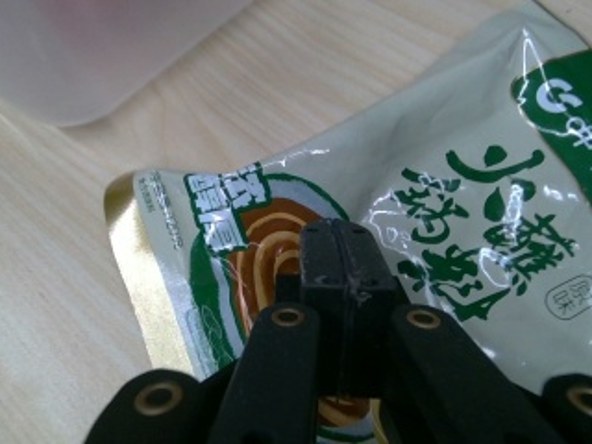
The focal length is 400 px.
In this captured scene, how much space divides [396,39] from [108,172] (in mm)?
119

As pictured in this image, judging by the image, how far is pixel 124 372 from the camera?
0.116m

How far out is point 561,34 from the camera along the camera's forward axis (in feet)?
0.471

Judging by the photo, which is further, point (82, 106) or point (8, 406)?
point (82, 106)

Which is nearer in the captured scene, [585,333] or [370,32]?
[585,333]

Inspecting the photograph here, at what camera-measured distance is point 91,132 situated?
14.5 centimetres

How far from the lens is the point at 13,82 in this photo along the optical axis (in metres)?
0.152

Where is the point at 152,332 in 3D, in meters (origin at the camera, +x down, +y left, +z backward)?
(0.031, 0.040, -0.112)

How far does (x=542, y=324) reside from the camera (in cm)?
11.4

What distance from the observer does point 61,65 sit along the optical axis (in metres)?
0.153

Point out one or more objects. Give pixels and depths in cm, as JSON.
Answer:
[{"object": "packet", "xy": [472, 185], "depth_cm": 12.6}]

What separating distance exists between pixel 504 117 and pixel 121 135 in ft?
0.434

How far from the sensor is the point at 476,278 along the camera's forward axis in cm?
11.8

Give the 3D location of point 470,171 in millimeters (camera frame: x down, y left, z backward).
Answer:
(-16, -55, -128)

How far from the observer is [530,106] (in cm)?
13.2

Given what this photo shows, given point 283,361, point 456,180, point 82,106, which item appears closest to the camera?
point 283,361

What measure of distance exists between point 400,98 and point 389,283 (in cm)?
6.3

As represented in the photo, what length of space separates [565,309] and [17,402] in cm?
15.9
